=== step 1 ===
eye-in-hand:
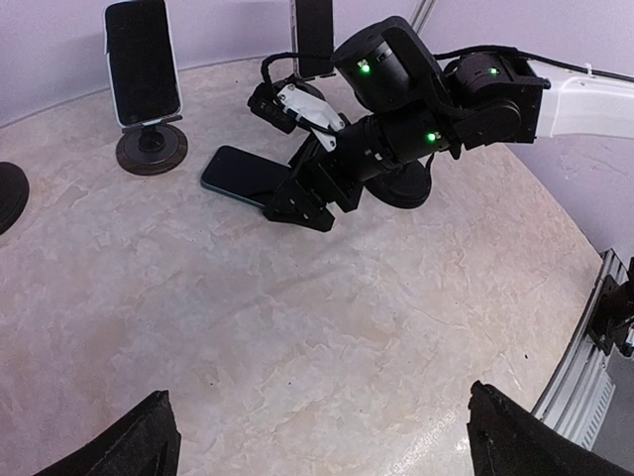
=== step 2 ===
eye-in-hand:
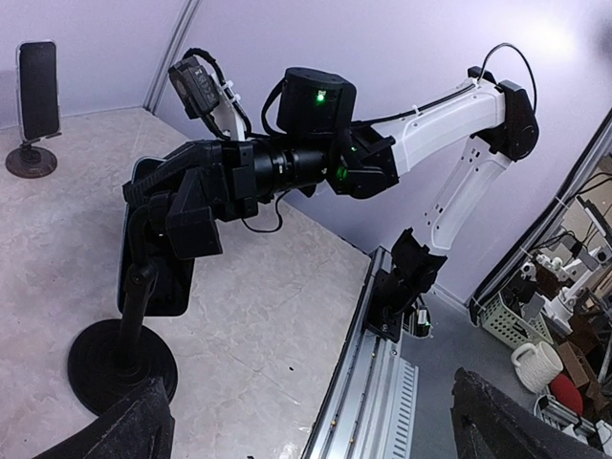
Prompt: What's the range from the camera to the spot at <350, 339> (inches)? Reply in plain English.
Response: That's 19.3 in.

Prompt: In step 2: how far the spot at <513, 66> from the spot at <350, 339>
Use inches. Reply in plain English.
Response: The distance is about 25.3 in.

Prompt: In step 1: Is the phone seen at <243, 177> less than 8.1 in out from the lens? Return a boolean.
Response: False

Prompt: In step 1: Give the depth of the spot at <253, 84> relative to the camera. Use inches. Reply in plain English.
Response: Estimated at 20.8 in.

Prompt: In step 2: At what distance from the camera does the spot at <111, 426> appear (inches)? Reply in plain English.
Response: That's 2.4 in.

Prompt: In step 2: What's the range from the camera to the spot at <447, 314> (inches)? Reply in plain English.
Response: Close to 27.4 in.

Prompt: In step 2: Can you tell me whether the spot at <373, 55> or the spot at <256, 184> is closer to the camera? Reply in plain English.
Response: the spot at <256, 184>

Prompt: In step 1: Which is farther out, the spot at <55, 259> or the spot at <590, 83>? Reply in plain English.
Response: The spot at <55, 259> is the more distant one.

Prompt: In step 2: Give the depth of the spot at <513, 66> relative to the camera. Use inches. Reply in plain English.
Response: Roughly 22.4 in.

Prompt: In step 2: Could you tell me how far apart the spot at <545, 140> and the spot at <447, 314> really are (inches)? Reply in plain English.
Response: Close to 17.8 in.

